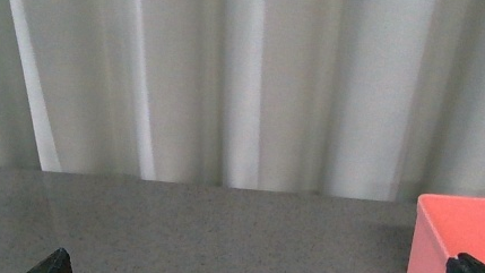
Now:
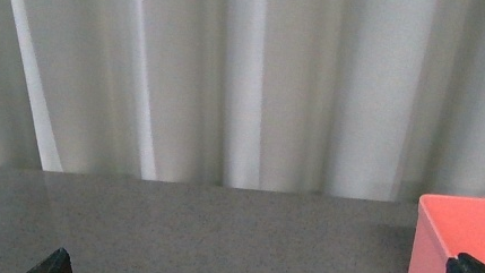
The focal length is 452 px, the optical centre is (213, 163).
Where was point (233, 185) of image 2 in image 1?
[232, 185]
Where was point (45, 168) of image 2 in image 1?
[44, 168]
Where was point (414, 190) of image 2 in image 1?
[413, 190]
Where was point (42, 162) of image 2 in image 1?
[41, 162]
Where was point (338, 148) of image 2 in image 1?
[337, 148]
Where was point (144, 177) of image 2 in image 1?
[143, 177]
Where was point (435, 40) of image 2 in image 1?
[434, 39]
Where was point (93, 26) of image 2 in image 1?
[92, 26]
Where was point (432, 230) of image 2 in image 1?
[431, 230]
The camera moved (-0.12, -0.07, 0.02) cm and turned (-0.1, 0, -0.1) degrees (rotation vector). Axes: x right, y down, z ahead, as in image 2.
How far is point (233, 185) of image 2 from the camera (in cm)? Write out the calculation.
Match in image 1: (232, 185)
Lens distortion: small
Without the rotation = (232, 185) rotated by (0.1, 0, 0.1) degrees = (232, 184)
Shift in x = 232 − 233 = -1 px, too small to triangulate
Depth by eye ≈ 69.9 cm
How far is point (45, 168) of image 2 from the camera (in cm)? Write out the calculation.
Match in image 1: (44, 168)
Lens distortion: small
Without the rotation = (44, 168) rotated by (0.1, 0, 0.1) degrees = (44, 167)
Shift in x = 44 − 45 = -1 px, too small to triangulate
Depth by eye ≈ 73.5 cm
